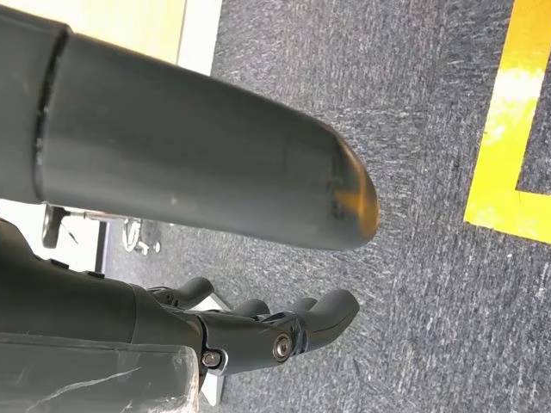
From the lens, the spot at 473,202 is about 560 mm away.
In the real scene, the spot at 482,391 and the spot at 380,49 are separated by 592 mm, point to point.
The z-distance from the camera to the spot at 380,49 is 715 mm.
For the spot at 367,313 versus the spot at 542,105, closer to the camera is the spot at 542,105.
The camera is separated from the spot at 466,354 by 552 mm.
The real-world distance between the spot at 542,105 and the spot at 466,354 is approximately 354 mm.
